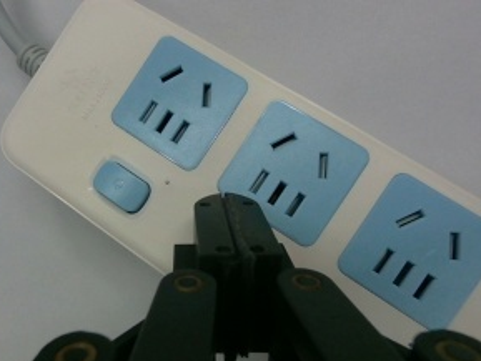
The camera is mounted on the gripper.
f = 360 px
Question: If the image is covered over from the bottom upward, is the power strip hidden before the blue switch button near x=125, y=188?
Answer: no

Question: In a y-up frame laid over the photo, is the y component of the offset vector from the power strip toward the blue switch button near x=125, y=188 negative or positive?
Answer: negative

Question: Viewed in portrait after a clockwise quarter-turn, does the blue switch button near x=125, y=188 lie toward the bottom or top?
Answer: top

